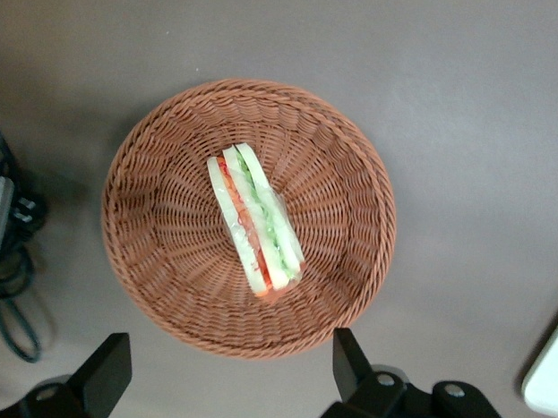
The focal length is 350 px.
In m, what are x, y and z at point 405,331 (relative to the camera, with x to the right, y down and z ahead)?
(0.159, 0.155, 0.431)

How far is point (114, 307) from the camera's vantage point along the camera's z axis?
433 millimetres

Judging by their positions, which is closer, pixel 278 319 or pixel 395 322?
pixel 278 319

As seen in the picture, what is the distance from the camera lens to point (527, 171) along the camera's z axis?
0.373 metres

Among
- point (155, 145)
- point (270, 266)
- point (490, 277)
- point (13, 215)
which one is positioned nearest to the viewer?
point (270, 266)

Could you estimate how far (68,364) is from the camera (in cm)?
45.8

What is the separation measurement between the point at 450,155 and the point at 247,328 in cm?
29.8

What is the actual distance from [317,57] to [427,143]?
0.147m

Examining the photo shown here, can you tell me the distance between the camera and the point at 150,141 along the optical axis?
330 mm

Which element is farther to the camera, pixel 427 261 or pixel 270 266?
pixel 427 261

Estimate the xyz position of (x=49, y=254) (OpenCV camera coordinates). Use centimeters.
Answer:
(-27.5, 5.5, 41.6)

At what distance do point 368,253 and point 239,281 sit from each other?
5.89 inches

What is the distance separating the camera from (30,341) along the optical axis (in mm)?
448

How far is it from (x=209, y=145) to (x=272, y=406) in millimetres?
359

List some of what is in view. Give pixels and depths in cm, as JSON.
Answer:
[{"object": "round reddish-brown wicker basket", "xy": [174, 293], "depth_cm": 39.6}, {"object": "sandwich", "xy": [255, 221], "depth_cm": 29.7}, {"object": "cream-beige tray", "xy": [549, 382], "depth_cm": 44.2}]

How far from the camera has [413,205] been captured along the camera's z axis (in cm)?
38.7

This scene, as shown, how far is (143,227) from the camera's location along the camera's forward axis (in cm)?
37.8

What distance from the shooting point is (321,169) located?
36.5 centimetres
